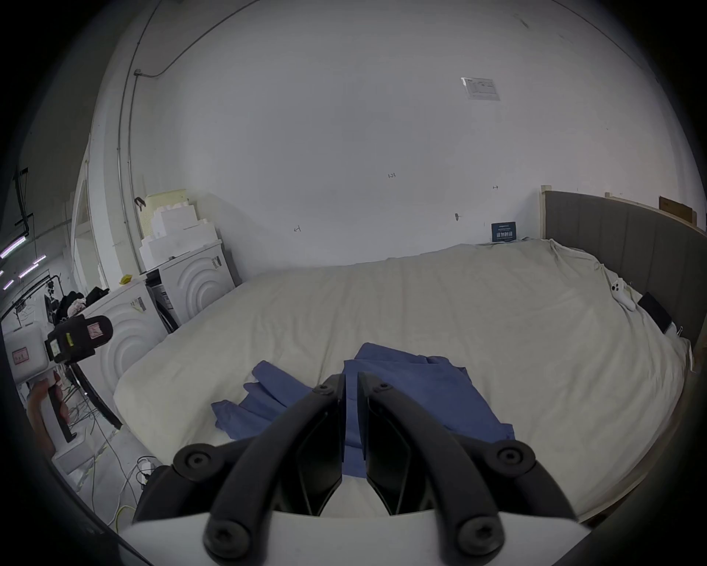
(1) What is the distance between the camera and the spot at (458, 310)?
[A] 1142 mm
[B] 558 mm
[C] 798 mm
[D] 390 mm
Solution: B
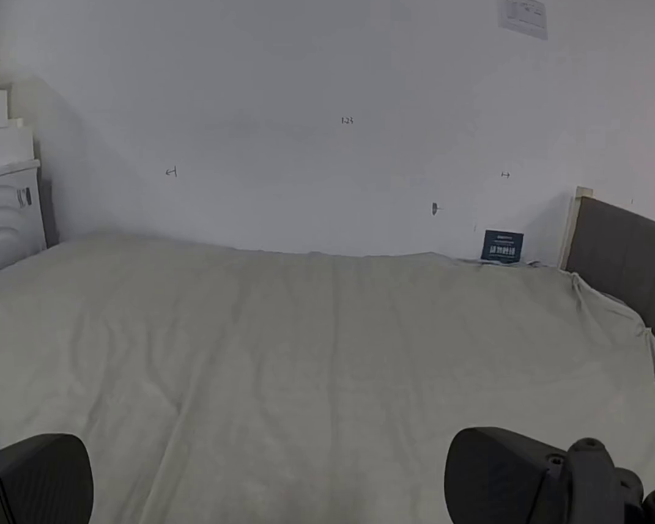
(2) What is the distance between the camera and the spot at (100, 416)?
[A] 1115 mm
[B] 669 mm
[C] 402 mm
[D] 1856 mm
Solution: C
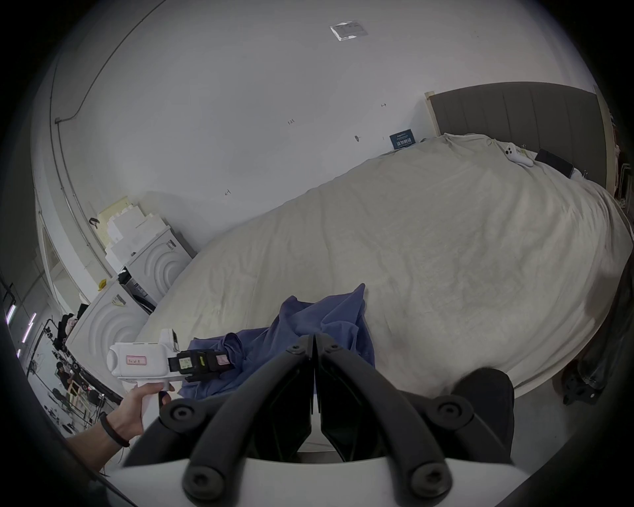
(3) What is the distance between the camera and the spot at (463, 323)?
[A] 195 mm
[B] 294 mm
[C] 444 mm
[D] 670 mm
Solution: A
